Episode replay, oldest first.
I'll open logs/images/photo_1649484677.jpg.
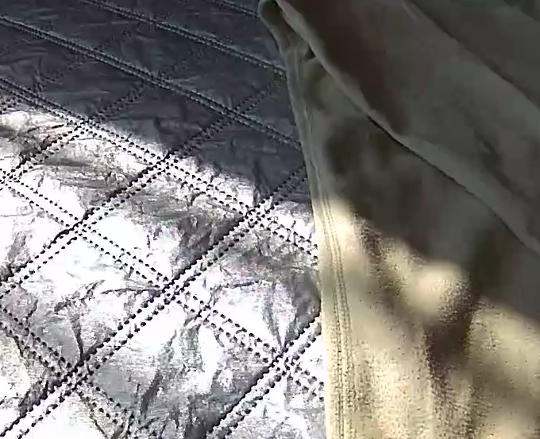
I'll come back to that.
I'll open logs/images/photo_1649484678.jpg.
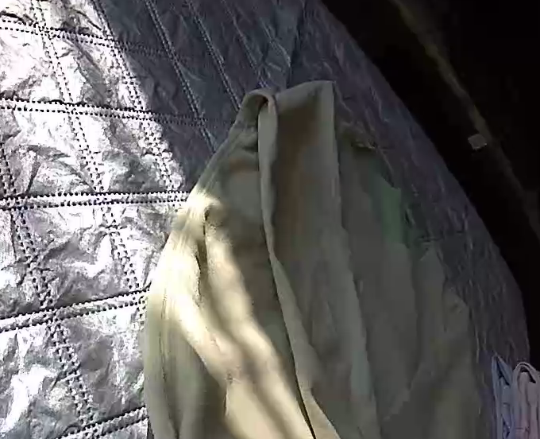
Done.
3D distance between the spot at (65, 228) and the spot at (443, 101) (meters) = 1.12
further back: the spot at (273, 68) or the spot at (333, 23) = spot at (333, 23)
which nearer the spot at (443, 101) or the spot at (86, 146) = spot at (86, 146)
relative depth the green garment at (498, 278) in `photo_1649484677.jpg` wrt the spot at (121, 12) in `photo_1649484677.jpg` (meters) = -0.14
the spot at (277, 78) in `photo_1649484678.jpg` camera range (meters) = 0.49
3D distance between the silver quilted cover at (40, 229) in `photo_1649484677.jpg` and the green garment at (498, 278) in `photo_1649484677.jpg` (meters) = 0.19
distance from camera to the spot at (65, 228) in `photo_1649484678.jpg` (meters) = 0.25
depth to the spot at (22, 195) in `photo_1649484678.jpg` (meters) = 0.24
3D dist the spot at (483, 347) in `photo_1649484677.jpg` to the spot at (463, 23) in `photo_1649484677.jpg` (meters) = 0.27
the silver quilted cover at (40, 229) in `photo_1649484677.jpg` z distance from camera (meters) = 0.24
